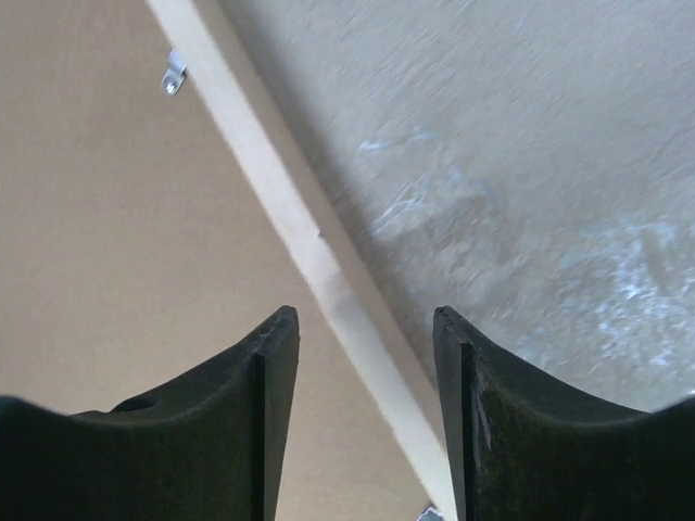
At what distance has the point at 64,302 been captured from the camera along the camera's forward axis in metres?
0.22

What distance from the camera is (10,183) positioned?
0.22 m

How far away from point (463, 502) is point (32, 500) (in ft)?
0.28

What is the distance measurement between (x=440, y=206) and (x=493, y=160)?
2.3 cm

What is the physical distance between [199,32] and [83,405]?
18.5 cm

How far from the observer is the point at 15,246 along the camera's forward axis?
22.8 cm

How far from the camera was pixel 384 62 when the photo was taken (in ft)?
0.51

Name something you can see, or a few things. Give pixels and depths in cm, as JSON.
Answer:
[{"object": "edging", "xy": [272, 183], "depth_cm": 15.9}]

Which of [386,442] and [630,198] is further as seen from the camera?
[386,442]

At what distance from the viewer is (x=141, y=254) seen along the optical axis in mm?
200

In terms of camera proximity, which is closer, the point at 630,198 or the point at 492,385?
the point at 492,385

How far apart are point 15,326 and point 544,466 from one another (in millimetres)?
266

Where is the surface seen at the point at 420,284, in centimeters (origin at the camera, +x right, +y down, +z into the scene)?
(2.7, 0.9, 16.9)

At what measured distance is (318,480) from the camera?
196 mm

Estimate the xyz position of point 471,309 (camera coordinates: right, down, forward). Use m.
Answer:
(0.044, 0.018, 0.165)

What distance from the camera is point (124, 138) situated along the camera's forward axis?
192 mm

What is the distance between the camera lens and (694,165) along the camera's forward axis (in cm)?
13.3
